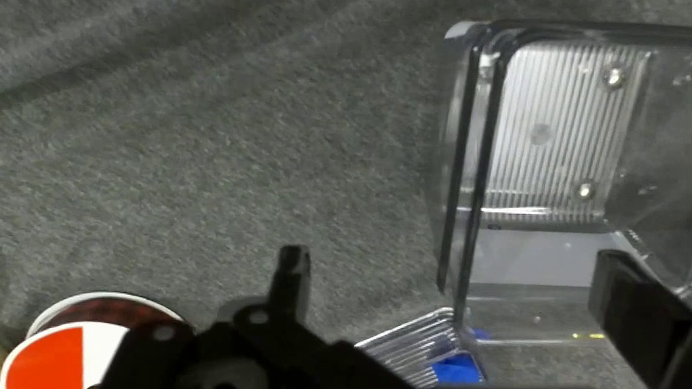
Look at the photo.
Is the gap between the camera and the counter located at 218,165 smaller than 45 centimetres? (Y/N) Y.
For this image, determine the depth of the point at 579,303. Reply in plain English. Roughly 22.1 centimetres.
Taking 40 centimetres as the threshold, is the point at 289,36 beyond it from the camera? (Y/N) N.
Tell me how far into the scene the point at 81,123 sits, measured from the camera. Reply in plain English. Approximately 24.6 centimetres.
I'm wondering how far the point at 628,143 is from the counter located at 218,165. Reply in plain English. It's about 19.7 centimetres.
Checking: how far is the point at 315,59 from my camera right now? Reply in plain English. Estimated at 24.2 centimetres.
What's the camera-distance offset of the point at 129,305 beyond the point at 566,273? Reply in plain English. 4.1 centimetres.
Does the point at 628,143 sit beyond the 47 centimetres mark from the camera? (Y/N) N.
